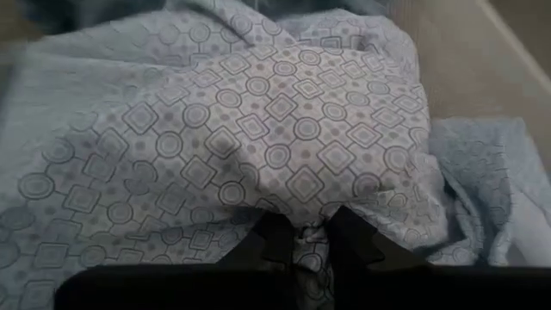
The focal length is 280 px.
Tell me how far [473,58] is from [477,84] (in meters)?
0.020

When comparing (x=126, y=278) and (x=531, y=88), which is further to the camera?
(x=531, y=88)

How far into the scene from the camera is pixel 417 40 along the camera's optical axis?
0.648 ft

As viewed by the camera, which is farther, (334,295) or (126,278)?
(334,295)

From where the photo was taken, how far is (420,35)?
0.194m

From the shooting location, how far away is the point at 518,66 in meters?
0.167

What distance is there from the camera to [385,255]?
0.198 feet

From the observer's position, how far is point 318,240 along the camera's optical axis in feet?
0.276

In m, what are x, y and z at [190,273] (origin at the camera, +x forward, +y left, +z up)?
(0.035, 0.011, -0.015)

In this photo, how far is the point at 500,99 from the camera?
0.608ft

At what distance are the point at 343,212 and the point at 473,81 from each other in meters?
0.169

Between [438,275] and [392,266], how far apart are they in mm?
21

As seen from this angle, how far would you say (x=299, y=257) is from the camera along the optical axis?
82 millimetres

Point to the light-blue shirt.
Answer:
[257,137]

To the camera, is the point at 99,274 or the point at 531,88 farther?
the point at 531,88

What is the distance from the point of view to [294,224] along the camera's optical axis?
85mm

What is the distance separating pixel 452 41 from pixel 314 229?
0.172 m

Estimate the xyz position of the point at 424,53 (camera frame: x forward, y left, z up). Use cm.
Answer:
(20.1, -10.5, 7.5)
